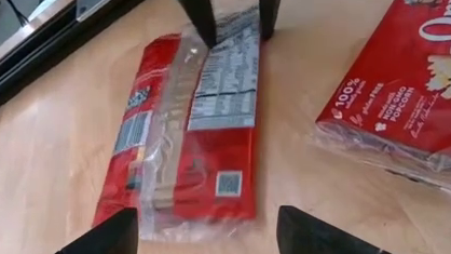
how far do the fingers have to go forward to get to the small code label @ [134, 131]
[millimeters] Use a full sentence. To be level with the small code label @ [134, 131], the gripper must still advance 128 millimeters.
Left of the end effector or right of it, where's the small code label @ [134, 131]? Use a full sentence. In this image, the small code label @ [134, 131] sits on the gripper's left.
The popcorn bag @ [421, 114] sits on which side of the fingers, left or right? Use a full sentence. The side of the gripper that the popcorn bag @ [421, 114] is on is the right.
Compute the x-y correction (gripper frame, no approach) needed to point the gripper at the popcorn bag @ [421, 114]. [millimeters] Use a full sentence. To line the gripper up with the popcorn bag @ [421, 114] in its own frame, it should move 87 millimeters to the right and 28 millimeters up.
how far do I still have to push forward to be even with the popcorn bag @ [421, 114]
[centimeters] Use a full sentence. Only counting the approach direction, the popcorn bag @ [421, 114] is forward of the fingertip plane by 4.1 centimeters.
